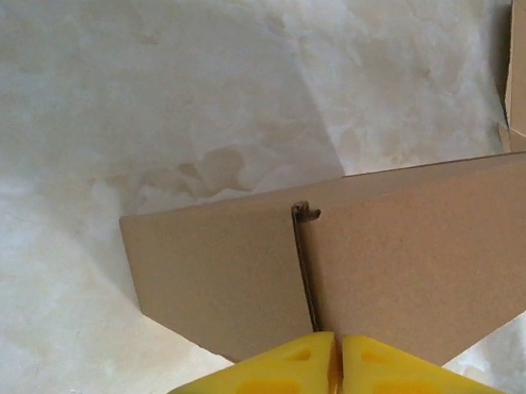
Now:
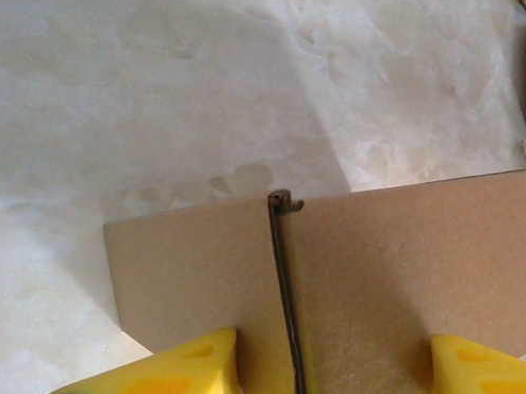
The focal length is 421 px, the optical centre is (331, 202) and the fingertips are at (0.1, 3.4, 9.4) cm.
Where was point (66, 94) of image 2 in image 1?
[25, 81]
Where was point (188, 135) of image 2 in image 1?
[155, 122]
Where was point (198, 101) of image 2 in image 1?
[165, 87]
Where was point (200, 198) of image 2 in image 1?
[170, 184]
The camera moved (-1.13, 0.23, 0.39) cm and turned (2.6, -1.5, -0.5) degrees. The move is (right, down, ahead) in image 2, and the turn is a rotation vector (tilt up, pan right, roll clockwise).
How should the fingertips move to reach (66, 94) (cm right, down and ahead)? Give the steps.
Match in image 1: (25, 81)
Lens distortion: small
Corrected for the turn = (25, 81) rotated by (-2.6, 1.5, 0.5) degrees = (46, 101)
Disparity in x = 46 − 66 = -20 px
Pixels from centre = 46 − 331 = -285 px
Depth = (focal length × move right − pixels from centre × move ahead) ÷ disparity = (421 × (-1.13) − (-285) × 0.39) ÷ (-20) = (-475.73 − (-111.15)) ÷ (-20) = -364.58 ÷ (-20) = 18.2 cm
Right of the camera ≈ -11.6 cm
Down from the camera ≈ -4.8 cm
From the fingertips = (right, down, depth) − fingertips = (-11.6, -4.8, 18.2) − (0.1, 3.4, 9.4) = (-11.7, -8.2, 8.8) cm
Would closing now pinch that exact spot? no
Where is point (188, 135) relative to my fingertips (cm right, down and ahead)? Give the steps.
Match in image 1: (155, 122)
Lens distortion: small, but the shift is too small to rely on once the turn is undone
Depth ≈ 21.8 cm
Right of the camera = (x − centre x) × depth ÷ focal length = (188 − 331) × 21.8 ÷ 421 = -7.4 cm
Down from the camera = (y − centre y) × depth ÷ focal length = (135 − 202) × 21.8 ÷ 421 = -3.5 cm
From the fingertips = (right, down, depth) − fingertips = (-7.4, -3.5, 21.8) − (0.1, 3.4, 9.4) = (-7.5, -6.9, 12.4) cm
Would closing now pinch that exact spot? no
